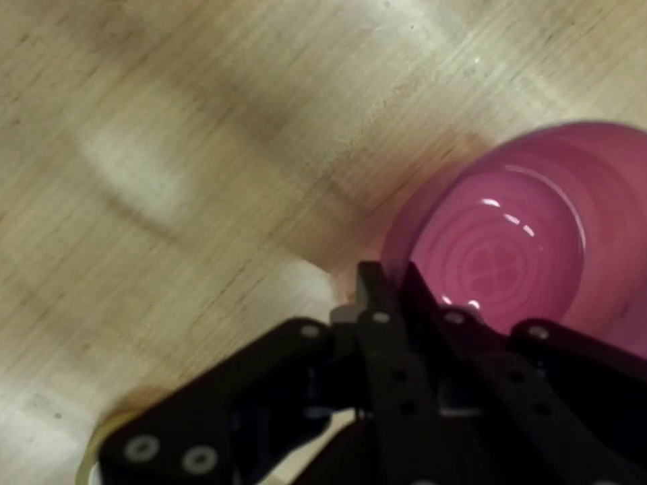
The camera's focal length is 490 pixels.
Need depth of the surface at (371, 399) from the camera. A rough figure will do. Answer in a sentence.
The surface at (371, 399) is at a depth of 9 cm.
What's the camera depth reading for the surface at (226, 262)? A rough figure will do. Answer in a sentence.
The distance between the lens and the surface at (226, 262) is 19 cm.
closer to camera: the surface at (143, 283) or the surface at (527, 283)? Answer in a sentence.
Comparing the surface at (143, 283) with the surface at (527, 283), the nearer to the camera is the surface at (143, 283).
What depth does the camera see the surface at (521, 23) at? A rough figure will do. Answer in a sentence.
The surface at (521, 23) appears at a camera distance of 19 cm.
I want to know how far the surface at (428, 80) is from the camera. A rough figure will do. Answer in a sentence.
The camera sees the surface at (428, 80) at a depth of 18 cm.
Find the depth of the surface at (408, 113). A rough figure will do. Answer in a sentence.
From where the picture was taken, the surface at (408, 113) is about 19 cm away.
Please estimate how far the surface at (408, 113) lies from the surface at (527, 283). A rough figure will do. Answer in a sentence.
Measured in 3D, the distance from the surface at (408, 113) to the surface at (527, 283) is 9 cm.
